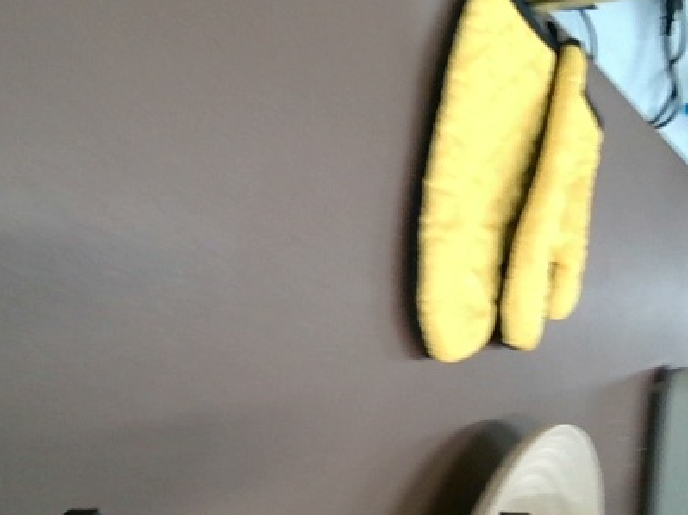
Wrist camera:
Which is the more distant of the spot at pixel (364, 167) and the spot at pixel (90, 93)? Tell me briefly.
Probably the spot at pixel (364, 167).
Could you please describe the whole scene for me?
A smooth, brownish-grey surface fills most of the view, with padded yellow mitts with dark edging lying on it. A pale, rounded dish is partly visible at the bottom, and a greyish object is cut off at the right edge. Some dark cables can be seen against a light background in the top right corner.
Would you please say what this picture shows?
It shows yellow oven mitts lying on a brownish-grey surface, with part of a pale, rounded dish at the bottom edge.
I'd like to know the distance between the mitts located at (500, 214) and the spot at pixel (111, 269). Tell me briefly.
Around 0.279 m, point to point.
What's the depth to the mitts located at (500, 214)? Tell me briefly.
Roughly 0.441 m from the viewpoint.
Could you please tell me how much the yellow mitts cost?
Sorry, the photo can't show that.
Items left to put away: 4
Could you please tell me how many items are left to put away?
There are 4 items left to put away.
